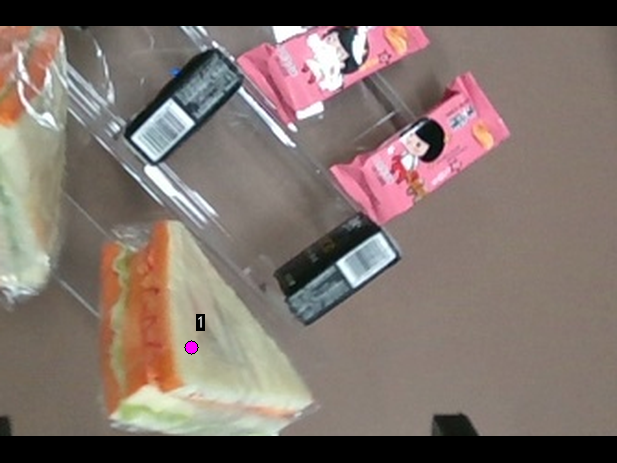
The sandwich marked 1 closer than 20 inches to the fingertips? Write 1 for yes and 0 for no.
1
